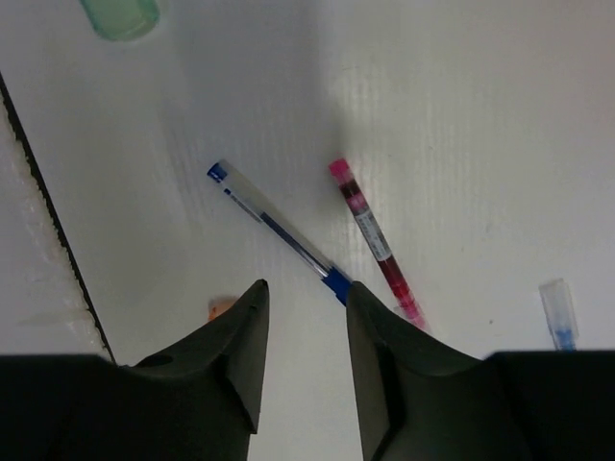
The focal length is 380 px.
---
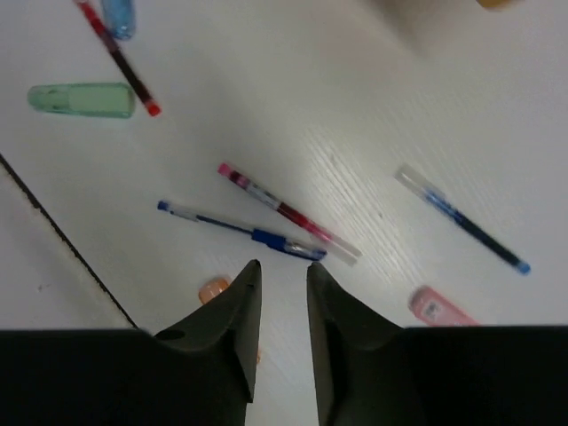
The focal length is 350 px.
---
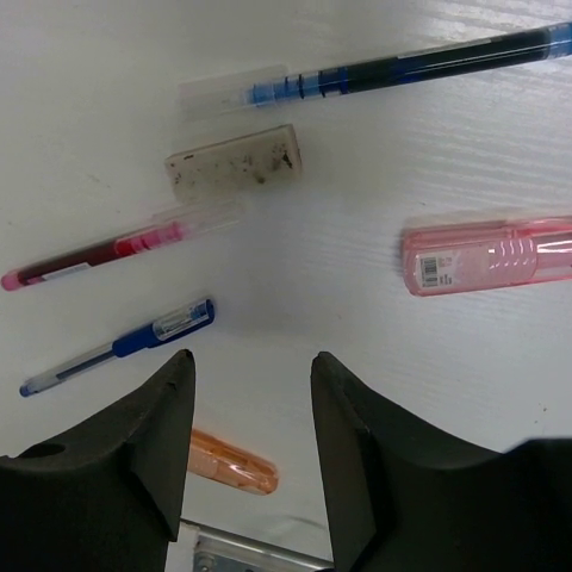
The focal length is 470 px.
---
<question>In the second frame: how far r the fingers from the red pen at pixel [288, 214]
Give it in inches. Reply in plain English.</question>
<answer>Straight-line range from the fingertips to the red pen at pixel [288, 214]: 6 inches.</answer>
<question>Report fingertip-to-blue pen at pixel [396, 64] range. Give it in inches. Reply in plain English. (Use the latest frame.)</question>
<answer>The blue pen at pixel [396, 64] lies roughly 4 inches from the fingertips.</answer>
